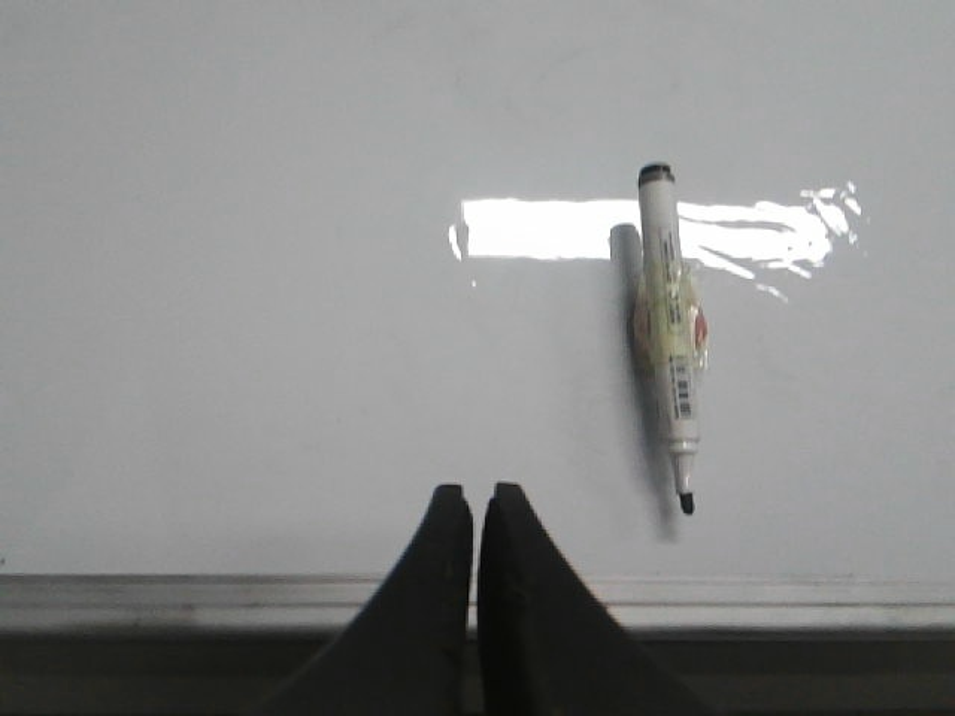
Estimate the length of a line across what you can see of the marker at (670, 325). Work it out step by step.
Real size ≈ 12.0 cm
Opposite edges: (670, 169), (670, 460)
Size in pixels = 460 − 169 = 291 px
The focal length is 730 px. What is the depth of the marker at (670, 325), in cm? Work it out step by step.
Distance = focal length × real size / size in pixels = 730 × 12.0 / 291 = 30.1 cm
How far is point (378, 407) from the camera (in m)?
0.292
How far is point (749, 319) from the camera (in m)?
0.319
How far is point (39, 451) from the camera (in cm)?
27.4
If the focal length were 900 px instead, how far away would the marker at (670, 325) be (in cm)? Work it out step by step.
Distance = focal length × real size / size in pixels = 900 × 12.0 / 291 = 37.1 cm
